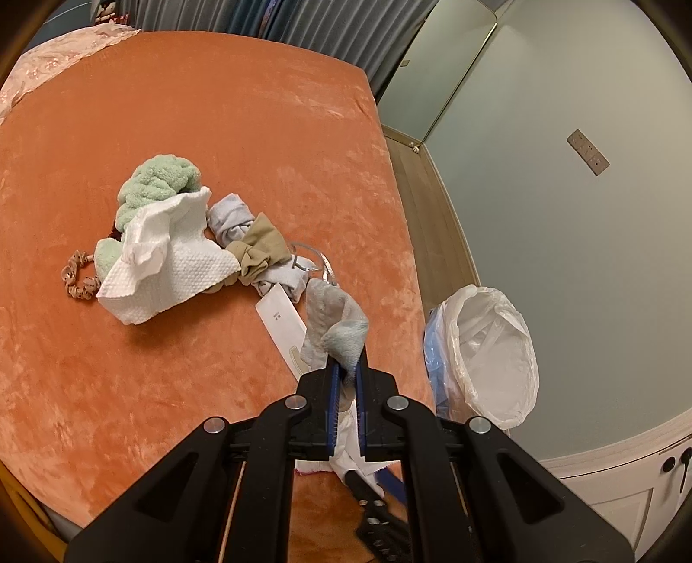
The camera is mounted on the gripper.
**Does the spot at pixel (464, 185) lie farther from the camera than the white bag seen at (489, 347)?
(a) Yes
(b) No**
(a)

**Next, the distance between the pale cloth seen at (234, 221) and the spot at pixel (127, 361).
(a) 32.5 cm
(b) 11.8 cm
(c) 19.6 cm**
(c)

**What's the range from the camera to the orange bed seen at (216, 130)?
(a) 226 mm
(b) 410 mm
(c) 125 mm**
(b)

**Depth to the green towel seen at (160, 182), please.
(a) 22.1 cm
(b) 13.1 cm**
(a)

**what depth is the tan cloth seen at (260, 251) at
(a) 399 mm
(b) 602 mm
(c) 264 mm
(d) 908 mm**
(c)

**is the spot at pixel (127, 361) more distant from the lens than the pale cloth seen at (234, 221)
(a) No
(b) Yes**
(a)

